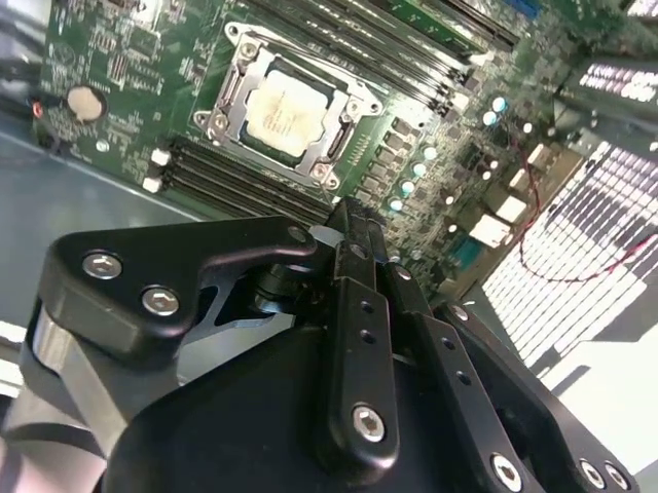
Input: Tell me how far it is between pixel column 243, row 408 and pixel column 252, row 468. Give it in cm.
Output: 1.0 centimeters
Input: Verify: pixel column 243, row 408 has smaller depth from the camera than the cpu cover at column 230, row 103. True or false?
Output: True
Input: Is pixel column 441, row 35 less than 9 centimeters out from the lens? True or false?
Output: False
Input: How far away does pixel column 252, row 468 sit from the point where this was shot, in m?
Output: 0.055 meters
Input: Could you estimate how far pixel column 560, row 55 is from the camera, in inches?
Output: 9.4 inches
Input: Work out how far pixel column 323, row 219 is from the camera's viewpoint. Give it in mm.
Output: 289 millimeters
